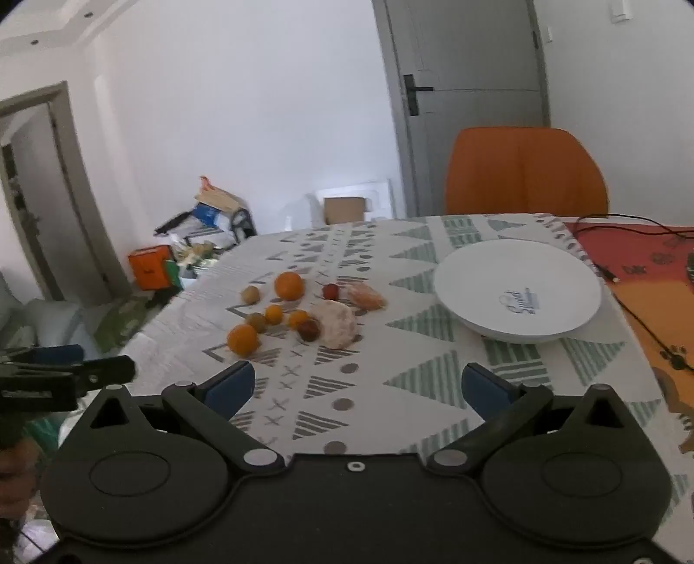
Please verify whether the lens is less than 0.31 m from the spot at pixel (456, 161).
No
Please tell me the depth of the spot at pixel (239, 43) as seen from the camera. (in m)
1.43 m
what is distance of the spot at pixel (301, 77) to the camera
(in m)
1.53 m
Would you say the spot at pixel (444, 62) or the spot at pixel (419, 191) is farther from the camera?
The spot at pixel (419, 191)
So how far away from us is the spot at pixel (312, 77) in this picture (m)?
1.52 m
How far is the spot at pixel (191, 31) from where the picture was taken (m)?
1.39 m
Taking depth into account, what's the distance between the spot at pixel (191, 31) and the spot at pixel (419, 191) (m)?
1.84 m
